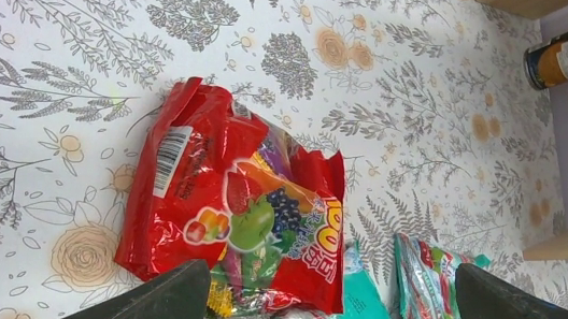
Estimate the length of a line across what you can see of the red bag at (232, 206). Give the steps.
Physical size ≈ 15.0 cm
Edge pixels: (139, 164), (341, 255)
Apparent size = √((341 − 139)² + (255 − 164)²) = 222 px
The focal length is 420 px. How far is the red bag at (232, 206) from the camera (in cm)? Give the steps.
Depth = focal length × physical size / apparent size = 420 × 15.0 / 222 = 28.4 cm
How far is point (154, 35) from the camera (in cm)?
30.4
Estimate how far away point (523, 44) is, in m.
0.69
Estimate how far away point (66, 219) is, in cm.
25.7
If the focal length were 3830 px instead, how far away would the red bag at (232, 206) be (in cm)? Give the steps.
Depth = focal length × physical size / apparent size = 3830 × 15.0 / 222 = 258.8 cm
